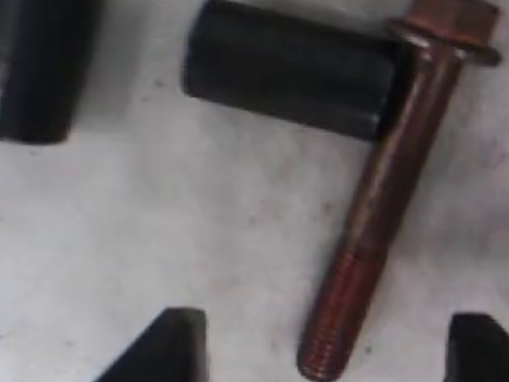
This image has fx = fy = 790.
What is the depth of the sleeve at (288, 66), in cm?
13.0
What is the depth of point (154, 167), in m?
0.147
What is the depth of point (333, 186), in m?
0.144
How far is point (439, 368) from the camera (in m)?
0.147
